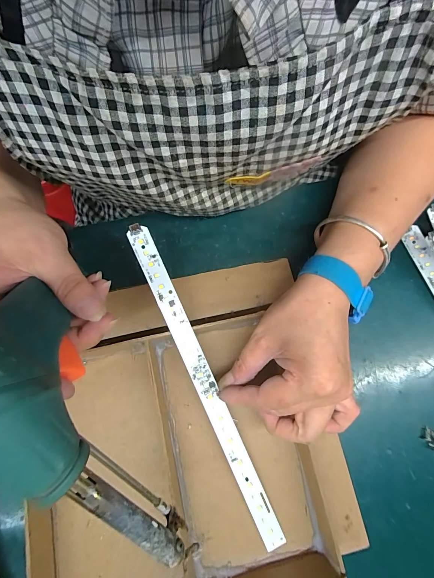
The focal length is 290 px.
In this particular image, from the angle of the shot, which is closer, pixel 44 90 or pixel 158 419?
pixel 44 90

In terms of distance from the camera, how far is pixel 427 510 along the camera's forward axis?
0.836ft

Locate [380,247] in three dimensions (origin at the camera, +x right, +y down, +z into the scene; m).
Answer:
(0.128, -0.033, 0.229)

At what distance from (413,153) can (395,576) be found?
1.146ft

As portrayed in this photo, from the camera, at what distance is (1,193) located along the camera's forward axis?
193 mm

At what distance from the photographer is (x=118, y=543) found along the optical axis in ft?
0.785

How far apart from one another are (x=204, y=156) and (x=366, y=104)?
10.6cm

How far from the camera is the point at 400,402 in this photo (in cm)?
27.6

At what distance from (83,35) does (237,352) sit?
0.804 feet

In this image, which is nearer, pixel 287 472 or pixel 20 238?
pixel 20 238

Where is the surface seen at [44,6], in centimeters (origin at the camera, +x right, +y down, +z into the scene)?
(-7.6, -12.5, 12.9)

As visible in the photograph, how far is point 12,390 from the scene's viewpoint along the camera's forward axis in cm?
11.2

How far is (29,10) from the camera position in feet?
0.434

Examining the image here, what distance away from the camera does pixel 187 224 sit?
305mm

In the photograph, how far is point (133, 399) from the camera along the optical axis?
0.859 ft

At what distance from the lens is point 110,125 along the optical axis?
168mm

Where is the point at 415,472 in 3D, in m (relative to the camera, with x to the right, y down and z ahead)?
(0.177, 0.163, 0.261)

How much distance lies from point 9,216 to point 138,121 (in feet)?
0.319

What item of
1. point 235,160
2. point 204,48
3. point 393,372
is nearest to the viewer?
point 204,48

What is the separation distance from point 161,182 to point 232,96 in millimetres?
83

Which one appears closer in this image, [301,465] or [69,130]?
[69,130]

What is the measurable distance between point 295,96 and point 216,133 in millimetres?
46

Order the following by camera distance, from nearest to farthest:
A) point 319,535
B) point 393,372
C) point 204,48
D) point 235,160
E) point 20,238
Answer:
point 204,48
point 20,238
point 235,160
point 319,535
point 393,372
